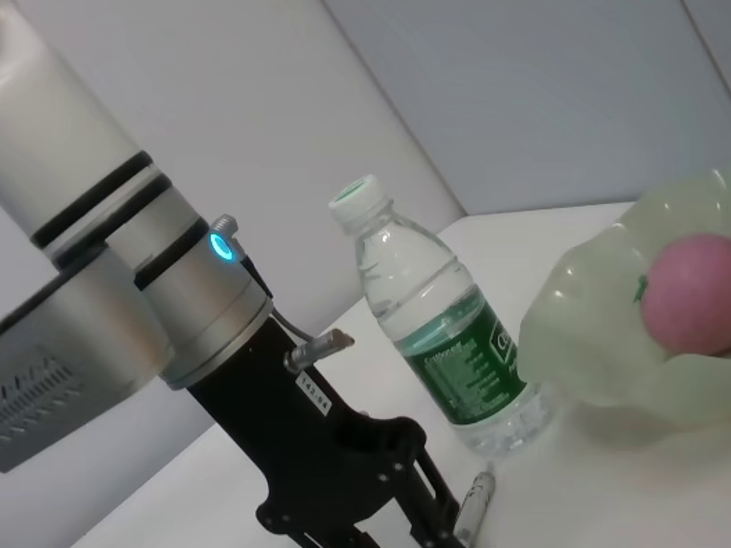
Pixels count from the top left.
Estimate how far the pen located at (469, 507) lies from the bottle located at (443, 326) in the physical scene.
98 millimetres
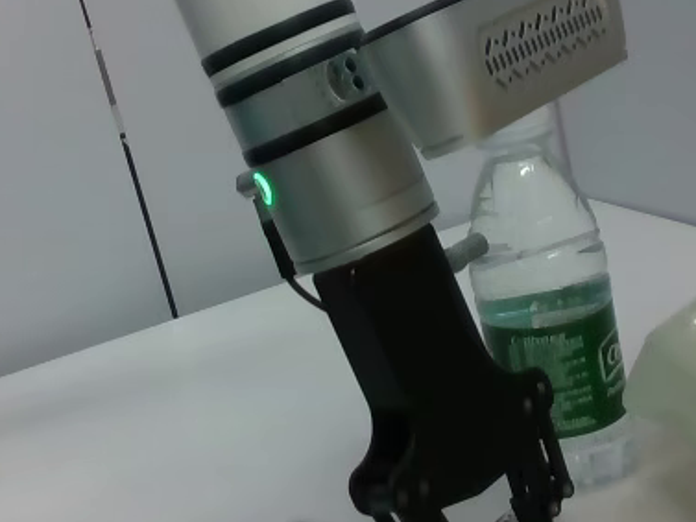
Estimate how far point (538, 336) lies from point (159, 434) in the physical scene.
276 millimetres
